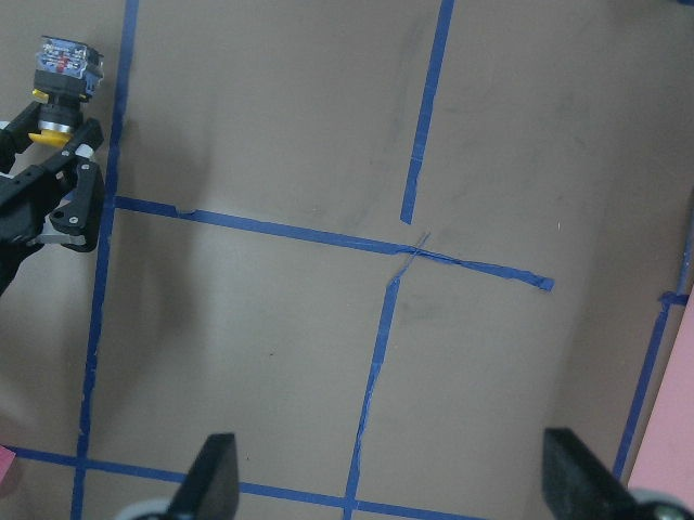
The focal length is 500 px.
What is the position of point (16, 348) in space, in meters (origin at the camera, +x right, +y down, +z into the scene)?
(-0.285, 0.074, 0.431)

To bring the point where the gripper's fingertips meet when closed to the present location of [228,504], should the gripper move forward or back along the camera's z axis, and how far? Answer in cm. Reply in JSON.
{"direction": "back", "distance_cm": 2.5}

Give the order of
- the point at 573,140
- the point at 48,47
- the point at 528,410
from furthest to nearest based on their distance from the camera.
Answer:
the point at 528,410 → the point at 573,140 → the point at 48,47

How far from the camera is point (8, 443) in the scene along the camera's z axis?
0.444 metres

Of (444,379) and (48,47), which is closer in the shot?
(48,47)

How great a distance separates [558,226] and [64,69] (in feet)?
1.330

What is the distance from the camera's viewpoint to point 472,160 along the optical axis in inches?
16.26

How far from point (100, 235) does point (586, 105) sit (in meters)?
0.413

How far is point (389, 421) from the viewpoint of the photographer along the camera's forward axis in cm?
44.7

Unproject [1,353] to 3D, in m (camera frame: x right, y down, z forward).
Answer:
(-0.298, 0.079, 0.431)

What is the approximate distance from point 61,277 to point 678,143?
525 mm

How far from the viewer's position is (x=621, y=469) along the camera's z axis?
0.458 metres

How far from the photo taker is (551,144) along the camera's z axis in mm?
412

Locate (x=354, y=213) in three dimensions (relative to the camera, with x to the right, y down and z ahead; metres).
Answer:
(0.005, -0.040, 0.418)

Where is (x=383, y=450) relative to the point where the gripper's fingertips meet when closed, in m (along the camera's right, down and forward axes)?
(0.019, 0.111, 0.291)

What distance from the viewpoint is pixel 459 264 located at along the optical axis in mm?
426

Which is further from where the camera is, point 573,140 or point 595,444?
point 595,444

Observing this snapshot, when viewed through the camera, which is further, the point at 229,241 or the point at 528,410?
the point at 528,410

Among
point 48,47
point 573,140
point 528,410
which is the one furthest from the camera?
point 528,410

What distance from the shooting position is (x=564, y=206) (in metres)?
0.420

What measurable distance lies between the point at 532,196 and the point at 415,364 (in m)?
0.174

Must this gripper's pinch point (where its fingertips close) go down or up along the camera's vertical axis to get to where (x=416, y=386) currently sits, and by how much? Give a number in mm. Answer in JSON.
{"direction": "down", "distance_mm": 52}

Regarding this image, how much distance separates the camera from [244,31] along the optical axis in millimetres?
395

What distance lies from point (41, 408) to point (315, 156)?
1.066 ft

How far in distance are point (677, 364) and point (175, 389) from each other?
43.1 cm

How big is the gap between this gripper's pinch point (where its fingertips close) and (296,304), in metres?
0.275

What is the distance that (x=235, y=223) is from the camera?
1.369 ft
